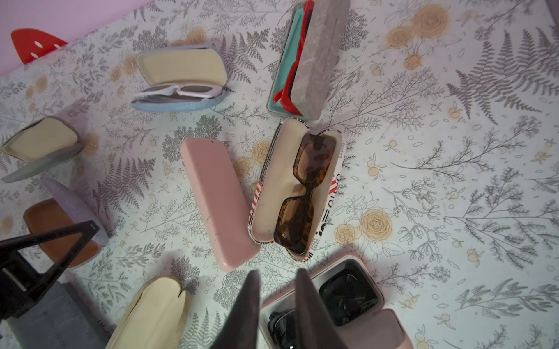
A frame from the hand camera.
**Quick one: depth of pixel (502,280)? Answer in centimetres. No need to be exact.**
23

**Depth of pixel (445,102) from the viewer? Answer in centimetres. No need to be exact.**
27

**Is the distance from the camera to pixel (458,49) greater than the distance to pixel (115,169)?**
nope

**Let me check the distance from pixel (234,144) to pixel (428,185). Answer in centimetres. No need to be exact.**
28

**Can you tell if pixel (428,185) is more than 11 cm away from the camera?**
yep

